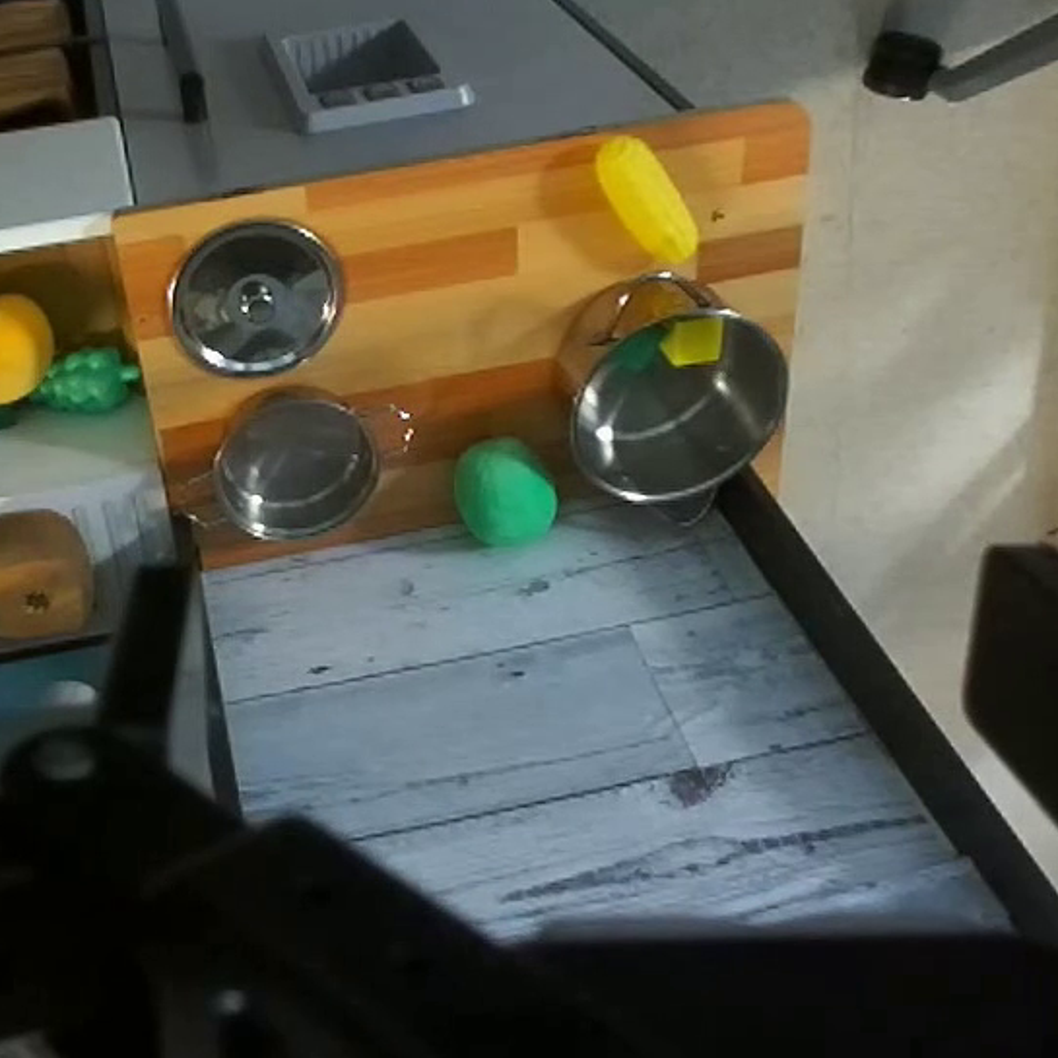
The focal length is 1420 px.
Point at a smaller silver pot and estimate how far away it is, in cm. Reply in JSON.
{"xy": [303, 455], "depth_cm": 83.2}
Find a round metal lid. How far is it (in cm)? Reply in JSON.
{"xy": [259, 274], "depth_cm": 77.8}
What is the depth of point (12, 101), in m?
1.01
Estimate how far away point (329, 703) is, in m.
0.79
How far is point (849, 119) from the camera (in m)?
1.39
